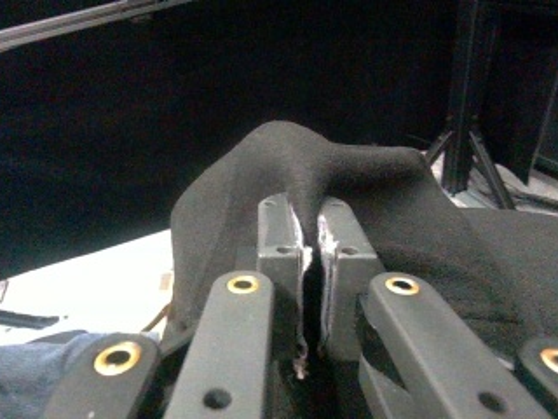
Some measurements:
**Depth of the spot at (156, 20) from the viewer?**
That's 107.8 cm.

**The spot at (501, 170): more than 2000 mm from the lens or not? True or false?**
false

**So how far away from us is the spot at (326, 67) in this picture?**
Looks like 132.7 cm.

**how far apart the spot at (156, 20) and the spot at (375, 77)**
The distance is about 78.8 cm.

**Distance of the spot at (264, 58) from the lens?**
That's 124.4 cm.

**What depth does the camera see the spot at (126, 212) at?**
143.2 cm from the camera.

